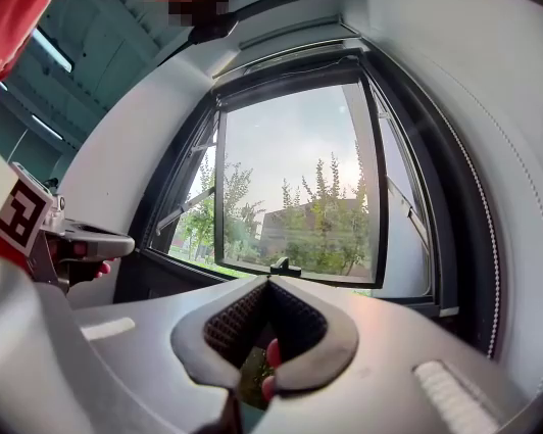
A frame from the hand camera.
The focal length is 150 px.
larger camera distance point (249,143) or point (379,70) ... point (249,143)
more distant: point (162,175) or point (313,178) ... point (313,178)
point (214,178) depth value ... 687 mm
